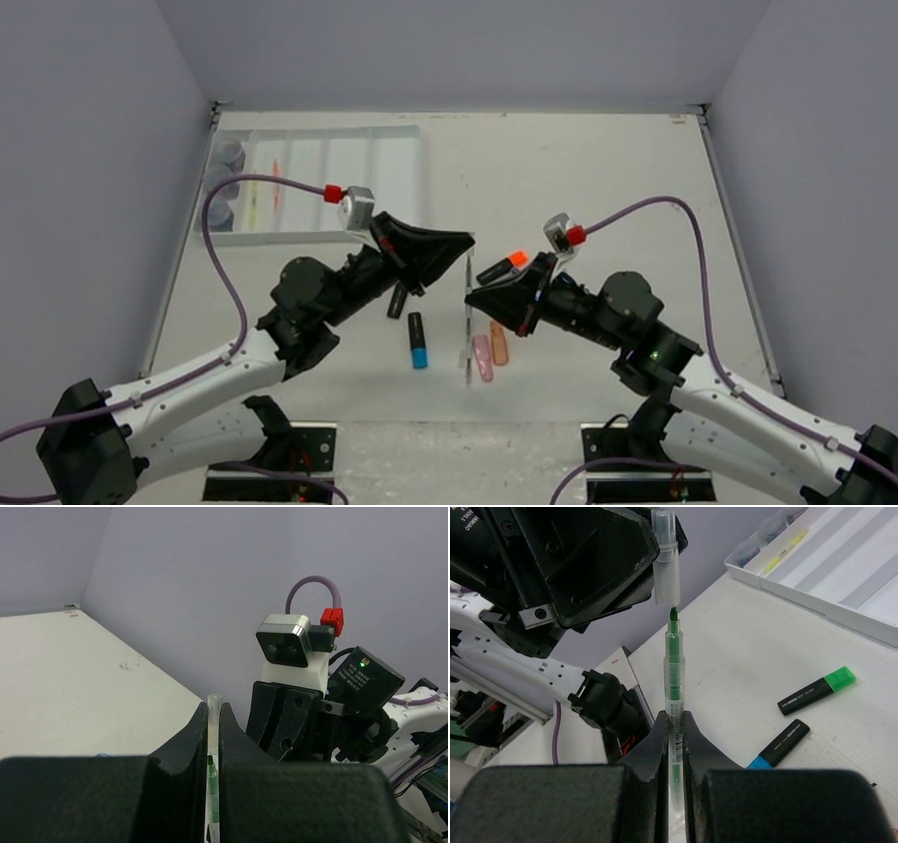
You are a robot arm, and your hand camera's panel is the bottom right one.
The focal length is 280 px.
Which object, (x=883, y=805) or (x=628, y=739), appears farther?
(x=628, y=739)

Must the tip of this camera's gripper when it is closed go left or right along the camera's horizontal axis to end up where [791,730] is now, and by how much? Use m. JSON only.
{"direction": "right", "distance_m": 0.151}

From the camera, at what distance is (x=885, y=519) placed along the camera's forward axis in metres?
0.50

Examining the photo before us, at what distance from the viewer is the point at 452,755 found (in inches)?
96.62

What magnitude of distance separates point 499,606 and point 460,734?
6.485 ft

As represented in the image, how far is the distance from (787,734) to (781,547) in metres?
0.45

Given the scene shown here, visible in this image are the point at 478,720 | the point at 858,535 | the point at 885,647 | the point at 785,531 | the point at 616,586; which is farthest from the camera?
the point at 478,720

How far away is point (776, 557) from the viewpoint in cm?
61.3

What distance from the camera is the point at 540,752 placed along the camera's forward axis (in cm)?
70.8

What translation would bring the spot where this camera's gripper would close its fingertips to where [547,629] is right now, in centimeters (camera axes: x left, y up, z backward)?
(11.4, 6.2, -8.9)

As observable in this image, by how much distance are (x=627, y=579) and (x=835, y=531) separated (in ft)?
2.04

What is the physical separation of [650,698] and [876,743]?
404mm

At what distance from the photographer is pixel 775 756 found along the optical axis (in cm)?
35.6

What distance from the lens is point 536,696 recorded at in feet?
2.44

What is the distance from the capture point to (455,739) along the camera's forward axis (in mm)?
1605

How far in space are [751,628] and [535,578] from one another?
0.45 meters

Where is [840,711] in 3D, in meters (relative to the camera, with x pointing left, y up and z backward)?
(-0.211, -0.042, -0.356)

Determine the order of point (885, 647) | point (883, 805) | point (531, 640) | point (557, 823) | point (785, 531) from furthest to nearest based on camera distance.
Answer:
point (785, 531) > point (885, 647) > point (883, 805) > point (531, 640) > point (557, 823)

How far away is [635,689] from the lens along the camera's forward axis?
632 millimetres

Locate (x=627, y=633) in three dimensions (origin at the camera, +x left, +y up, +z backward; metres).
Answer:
(0.145, 0.127, -0.765)

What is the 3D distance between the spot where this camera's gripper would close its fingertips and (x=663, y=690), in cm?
43.8

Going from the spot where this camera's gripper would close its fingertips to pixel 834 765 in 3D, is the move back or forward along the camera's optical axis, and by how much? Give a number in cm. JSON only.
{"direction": "forward", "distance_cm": 17.6}

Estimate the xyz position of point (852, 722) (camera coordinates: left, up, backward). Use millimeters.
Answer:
(-217, -54, -341)

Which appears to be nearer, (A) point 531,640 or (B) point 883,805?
(A) point 531,640

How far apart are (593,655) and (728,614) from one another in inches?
15.27

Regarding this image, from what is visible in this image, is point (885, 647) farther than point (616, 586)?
Yes

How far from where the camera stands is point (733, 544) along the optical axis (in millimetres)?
729
